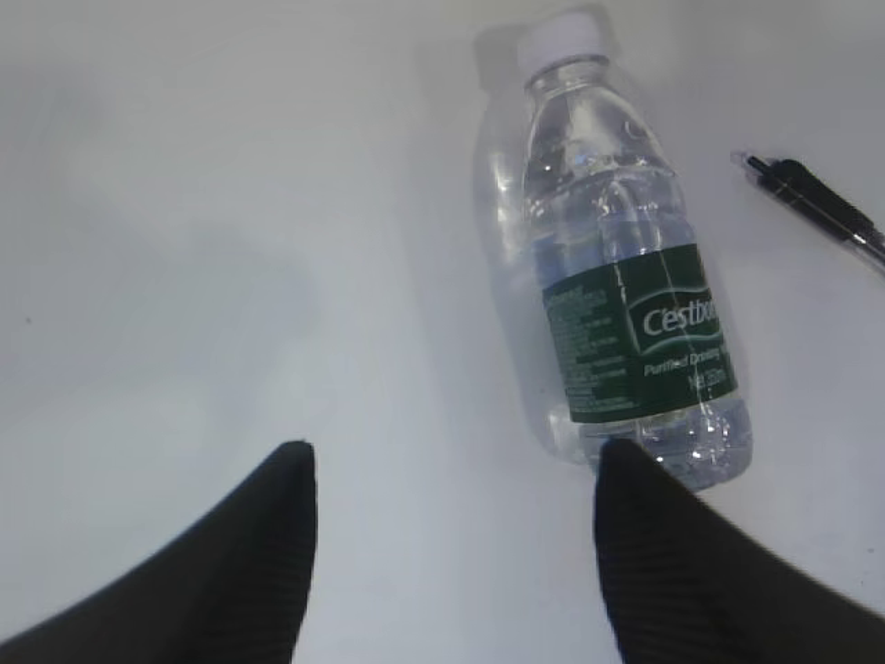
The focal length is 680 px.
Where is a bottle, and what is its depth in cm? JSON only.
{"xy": [643, 360], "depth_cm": 23.1}
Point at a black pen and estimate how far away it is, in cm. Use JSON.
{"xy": [784, 179], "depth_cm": 28.3}
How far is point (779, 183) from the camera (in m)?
0.283
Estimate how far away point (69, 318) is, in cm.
29.4
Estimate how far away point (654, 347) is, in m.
0.230
